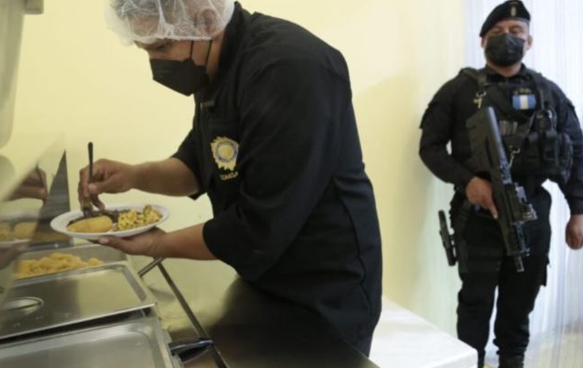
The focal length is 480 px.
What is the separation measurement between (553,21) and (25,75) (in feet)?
6.38

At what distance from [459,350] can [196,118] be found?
1023mm

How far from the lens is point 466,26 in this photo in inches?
81.7

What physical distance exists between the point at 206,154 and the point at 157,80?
0.18m

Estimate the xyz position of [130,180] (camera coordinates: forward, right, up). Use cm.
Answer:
(124, -41, 1)

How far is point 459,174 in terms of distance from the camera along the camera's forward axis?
6.13 ft

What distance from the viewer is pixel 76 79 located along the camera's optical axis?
5.03ft

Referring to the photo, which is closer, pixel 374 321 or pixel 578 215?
pixel 374 321

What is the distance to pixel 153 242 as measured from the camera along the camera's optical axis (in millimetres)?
934

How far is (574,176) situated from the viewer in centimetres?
190

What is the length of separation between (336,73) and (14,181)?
0.56 meters

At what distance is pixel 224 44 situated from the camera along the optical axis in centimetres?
97

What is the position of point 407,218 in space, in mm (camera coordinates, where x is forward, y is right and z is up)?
(2141, 511, -152)

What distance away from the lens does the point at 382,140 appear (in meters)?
2.05

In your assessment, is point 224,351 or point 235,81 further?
point 235,81

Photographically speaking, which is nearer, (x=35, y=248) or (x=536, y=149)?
(x=35, y=248)

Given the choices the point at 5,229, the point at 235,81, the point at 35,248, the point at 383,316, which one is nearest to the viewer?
the point at 5,229

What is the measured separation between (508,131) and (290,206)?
1.34 meters

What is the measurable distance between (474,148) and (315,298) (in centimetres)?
115

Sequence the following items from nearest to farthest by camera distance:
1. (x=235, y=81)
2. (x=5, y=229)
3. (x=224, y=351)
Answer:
(x=5, y=229) → (x=224, y=351) → (x=235, y=81)

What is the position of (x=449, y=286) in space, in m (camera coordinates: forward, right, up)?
(2.29, 0.75, -0.48)

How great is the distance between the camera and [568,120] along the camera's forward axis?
6.12 feet

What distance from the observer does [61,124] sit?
1534mm
